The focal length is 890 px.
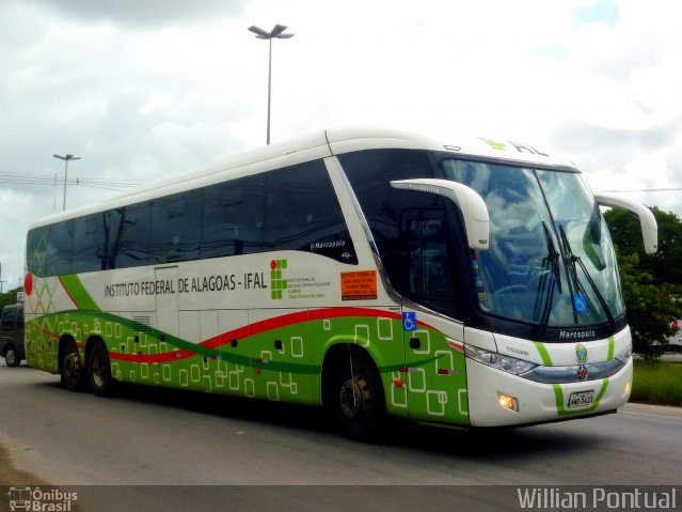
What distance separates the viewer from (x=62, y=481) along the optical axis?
28.0ft

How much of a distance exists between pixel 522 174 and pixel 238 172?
4432 mm

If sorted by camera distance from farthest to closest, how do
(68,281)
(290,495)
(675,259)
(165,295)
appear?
(675,259) > (68,281) > (165,295) > (290,495)

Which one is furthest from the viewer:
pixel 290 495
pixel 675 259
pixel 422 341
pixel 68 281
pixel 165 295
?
pixel 675 259

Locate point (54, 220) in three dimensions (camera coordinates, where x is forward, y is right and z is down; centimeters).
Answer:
(1866, -602, -74)

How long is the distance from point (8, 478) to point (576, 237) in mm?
6316

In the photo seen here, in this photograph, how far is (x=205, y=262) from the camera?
1306cm

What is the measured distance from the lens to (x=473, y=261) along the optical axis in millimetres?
8773

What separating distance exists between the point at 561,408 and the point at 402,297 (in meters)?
1.96

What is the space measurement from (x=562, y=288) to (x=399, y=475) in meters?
2.58

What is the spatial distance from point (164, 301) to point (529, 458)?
280 inches

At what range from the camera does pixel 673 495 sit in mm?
7311

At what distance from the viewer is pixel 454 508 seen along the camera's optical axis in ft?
22.9

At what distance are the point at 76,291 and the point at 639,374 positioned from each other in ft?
36.0

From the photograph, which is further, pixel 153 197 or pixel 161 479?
pixel 153 197

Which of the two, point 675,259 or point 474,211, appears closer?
point 474,211

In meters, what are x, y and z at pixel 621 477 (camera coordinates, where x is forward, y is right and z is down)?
(8.08, 2.56, 2.01)

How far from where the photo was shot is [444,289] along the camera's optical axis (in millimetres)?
8929

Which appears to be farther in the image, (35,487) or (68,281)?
(68,281)

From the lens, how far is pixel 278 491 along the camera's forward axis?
778 cm

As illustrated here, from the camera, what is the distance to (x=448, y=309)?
8851mm

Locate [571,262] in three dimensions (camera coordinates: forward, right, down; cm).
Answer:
(930, 242, 7)

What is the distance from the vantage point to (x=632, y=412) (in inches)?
522
